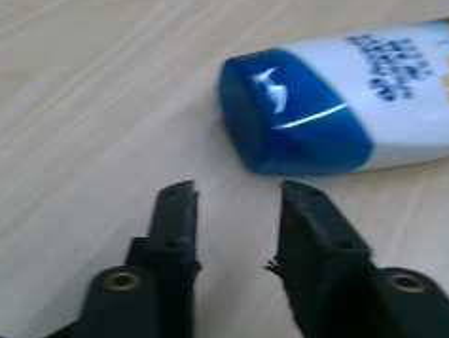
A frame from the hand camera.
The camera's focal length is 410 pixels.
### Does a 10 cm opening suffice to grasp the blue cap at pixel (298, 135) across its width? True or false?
true

